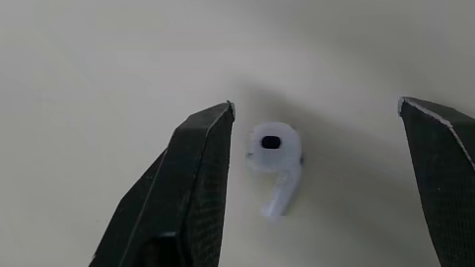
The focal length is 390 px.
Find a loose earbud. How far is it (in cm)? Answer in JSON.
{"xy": [274, 162], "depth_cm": 11.7}
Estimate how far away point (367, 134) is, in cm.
11.5
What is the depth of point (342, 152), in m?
0.115
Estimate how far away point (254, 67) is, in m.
0.123
